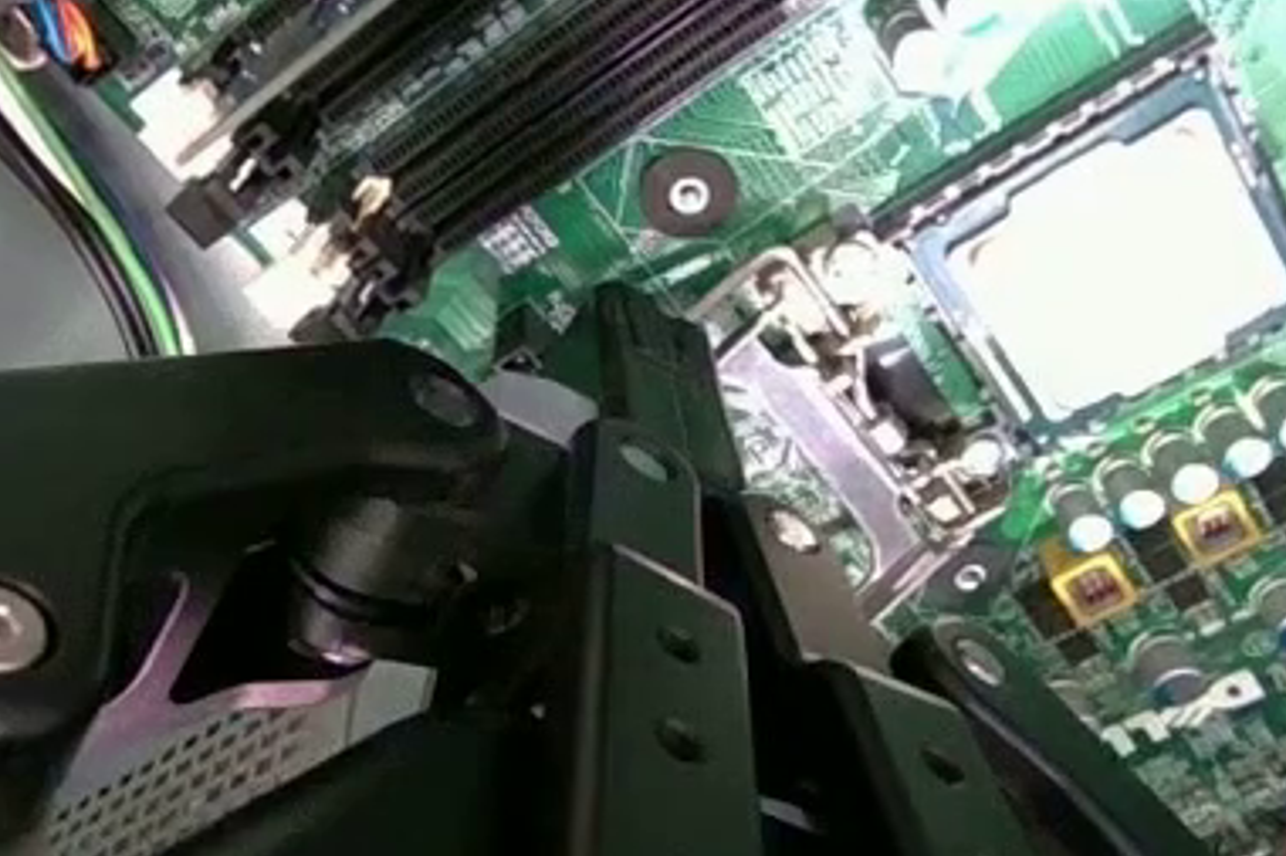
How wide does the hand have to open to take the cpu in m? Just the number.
0.033
